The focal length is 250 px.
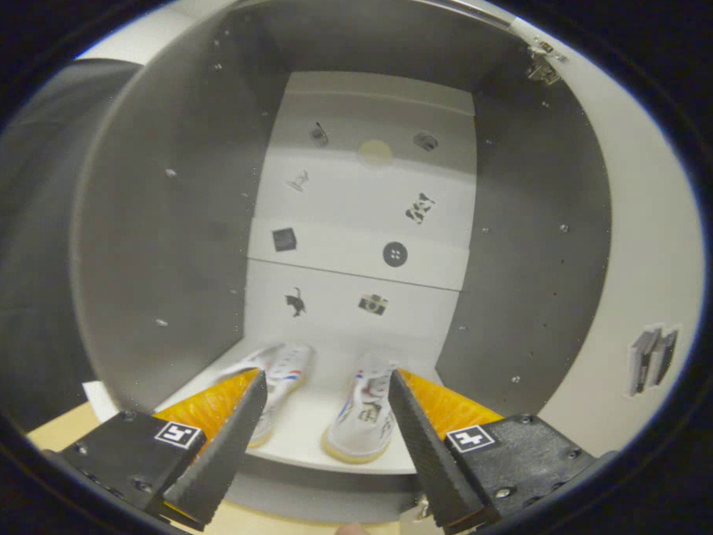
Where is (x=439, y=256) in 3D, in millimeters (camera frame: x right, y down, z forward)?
(128, -19, 370)

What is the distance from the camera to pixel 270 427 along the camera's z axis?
185mm

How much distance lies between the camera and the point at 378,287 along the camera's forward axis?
1.235 feet

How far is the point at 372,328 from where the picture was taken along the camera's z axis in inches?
15.03

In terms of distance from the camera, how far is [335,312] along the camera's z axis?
1.251 ft

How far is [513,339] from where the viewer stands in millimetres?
213

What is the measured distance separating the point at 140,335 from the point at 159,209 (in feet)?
0.46

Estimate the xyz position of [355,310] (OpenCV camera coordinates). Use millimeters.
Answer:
(-1, 74, 380)

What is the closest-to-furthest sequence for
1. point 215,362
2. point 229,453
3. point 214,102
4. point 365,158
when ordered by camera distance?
point 229,453 < point 214,102 < point 215,362 < point 365,158

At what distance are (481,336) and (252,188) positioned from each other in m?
0.40

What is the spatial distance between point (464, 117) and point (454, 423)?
19.46 inches

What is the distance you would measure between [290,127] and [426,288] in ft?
1.24

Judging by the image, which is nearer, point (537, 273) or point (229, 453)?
point (229, 453)

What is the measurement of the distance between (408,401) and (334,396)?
200 mm

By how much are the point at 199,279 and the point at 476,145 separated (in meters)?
0.48

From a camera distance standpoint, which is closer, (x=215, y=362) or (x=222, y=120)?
(x=222, y=120)

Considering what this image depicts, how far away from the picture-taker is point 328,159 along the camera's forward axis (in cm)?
36.2

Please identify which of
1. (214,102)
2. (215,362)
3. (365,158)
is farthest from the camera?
(365,158)

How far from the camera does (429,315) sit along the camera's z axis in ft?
1.24

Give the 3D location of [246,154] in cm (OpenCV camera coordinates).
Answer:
(-15.2, -18.9, 30.2)

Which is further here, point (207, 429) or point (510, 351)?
point (510, 351)

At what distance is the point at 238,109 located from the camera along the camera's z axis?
0.24 metres

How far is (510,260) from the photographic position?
25.1 cm
